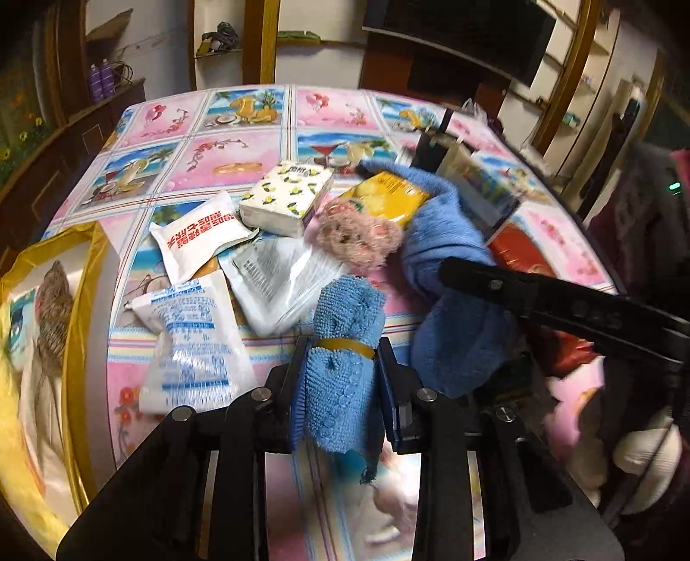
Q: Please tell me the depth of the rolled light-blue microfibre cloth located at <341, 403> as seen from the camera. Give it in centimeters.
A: About 9.3 cm
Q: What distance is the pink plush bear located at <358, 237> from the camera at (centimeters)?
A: About 16.5 cm
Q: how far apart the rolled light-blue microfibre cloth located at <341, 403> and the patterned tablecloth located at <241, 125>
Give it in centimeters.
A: About 37.0 cm
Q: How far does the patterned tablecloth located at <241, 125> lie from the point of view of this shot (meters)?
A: About 0.308 m
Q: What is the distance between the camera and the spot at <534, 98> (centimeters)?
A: About 127.7 cm
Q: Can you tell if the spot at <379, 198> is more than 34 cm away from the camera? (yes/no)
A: No
